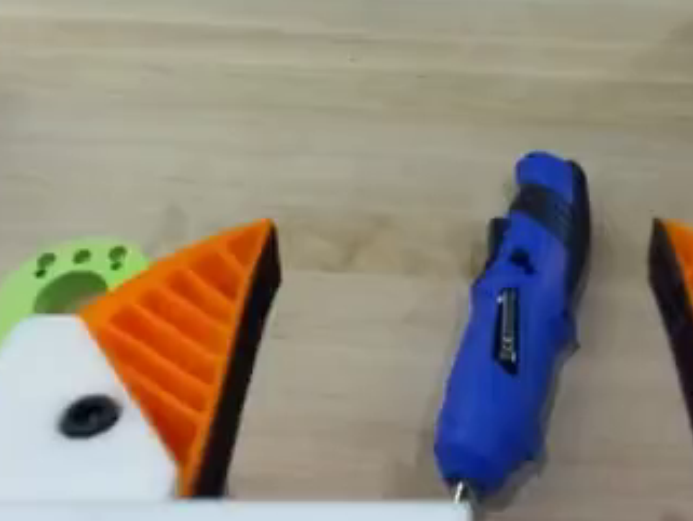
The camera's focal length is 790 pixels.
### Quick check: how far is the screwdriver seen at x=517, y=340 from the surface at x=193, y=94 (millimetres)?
I get 316 millimetres.

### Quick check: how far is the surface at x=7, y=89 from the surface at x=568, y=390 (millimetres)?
I get 445 millimetres.

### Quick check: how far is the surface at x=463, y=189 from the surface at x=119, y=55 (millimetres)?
I get 287 millimetres.

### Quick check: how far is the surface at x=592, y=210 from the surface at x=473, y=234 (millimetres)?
I get 76 millimetres.

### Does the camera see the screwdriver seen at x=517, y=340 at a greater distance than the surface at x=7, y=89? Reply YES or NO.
NO

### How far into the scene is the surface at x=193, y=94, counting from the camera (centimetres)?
Close to 57.4 centimetres.

